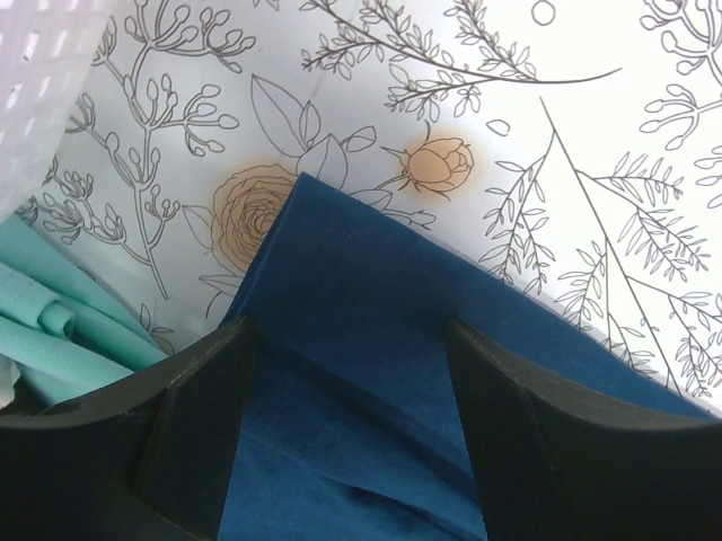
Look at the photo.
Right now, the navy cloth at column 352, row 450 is 5.0 centimetres from the gripper tips.
